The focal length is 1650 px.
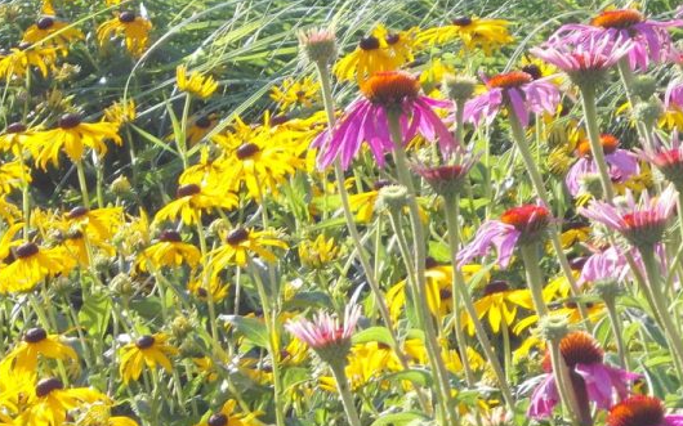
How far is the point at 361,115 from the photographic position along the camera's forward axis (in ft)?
6.14

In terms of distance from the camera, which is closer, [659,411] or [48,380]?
[659,411]

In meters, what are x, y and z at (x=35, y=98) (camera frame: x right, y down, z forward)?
(-0.81, -0.30, 4.39)

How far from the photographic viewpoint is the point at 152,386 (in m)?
2.71

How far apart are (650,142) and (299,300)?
3.45 ft

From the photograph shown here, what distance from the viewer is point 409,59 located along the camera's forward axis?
3444mm

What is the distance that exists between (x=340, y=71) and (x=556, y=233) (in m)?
1.57

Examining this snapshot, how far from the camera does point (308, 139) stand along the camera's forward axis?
2.95 meters

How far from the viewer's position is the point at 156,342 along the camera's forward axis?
2607 mm

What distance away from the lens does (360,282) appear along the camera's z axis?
327cm

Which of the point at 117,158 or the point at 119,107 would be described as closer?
the point at 119,107

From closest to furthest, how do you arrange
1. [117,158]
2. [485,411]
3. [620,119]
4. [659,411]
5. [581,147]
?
[659,411] → [485,411] → [581,147] → [620,119] → [117,158]

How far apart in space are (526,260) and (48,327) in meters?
1.43

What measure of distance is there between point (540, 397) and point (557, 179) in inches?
48.9

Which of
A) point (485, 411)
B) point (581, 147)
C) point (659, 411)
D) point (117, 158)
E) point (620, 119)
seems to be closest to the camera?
point (659, 411)

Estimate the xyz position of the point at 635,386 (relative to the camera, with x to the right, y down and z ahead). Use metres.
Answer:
(0.38, 0.23, 2.13)

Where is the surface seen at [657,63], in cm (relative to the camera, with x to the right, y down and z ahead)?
(43, -20, 223)

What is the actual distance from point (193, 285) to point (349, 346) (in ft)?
4.37

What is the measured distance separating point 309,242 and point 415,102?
114 cm

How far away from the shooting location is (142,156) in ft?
13.2

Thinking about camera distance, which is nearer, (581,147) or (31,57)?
(581,147)

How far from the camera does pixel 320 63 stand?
6.27 feet

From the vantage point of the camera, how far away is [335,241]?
3.32 meters
